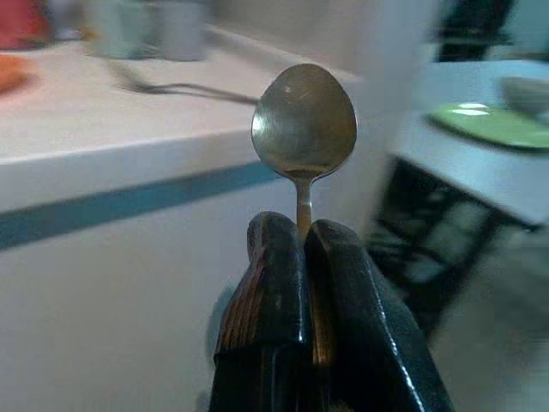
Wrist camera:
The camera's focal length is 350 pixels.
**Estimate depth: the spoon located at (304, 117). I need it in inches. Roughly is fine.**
Around 5 inches

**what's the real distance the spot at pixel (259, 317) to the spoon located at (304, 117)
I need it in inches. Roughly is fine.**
Around 4 inches

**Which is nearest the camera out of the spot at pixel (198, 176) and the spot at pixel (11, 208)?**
The spot at pixel (11, 208)

